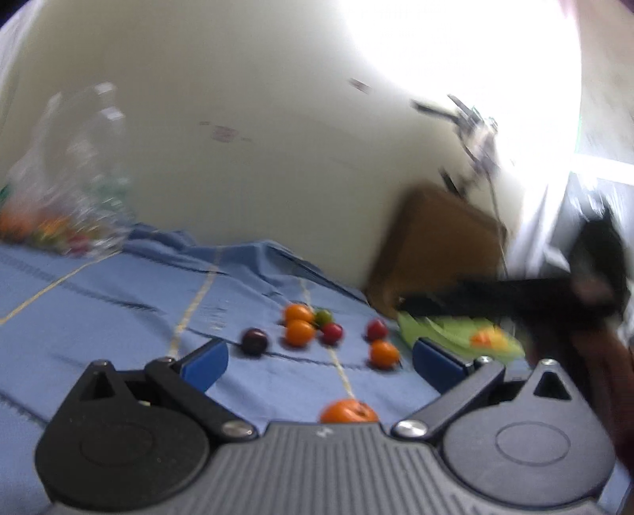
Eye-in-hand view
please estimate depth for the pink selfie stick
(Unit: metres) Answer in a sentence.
There isn't a pink selfie stick in this view.

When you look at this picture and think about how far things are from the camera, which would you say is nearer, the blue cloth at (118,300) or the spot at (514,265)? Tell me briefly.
Closer: the blue cloth at (118,300)

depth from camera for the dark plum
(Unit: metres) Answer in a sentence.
The dark plum sits about 0.252 meters away.

